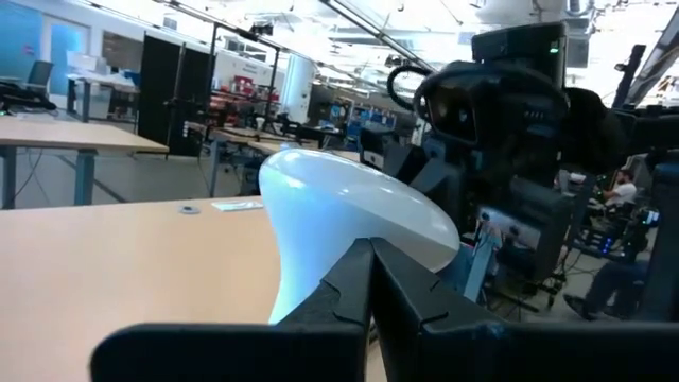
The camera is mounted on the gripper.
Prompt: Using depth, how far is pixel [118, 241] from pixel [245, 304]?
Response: Around 370 millimeters.

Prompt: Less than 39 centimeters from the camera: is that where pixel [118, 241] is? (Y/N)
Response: N

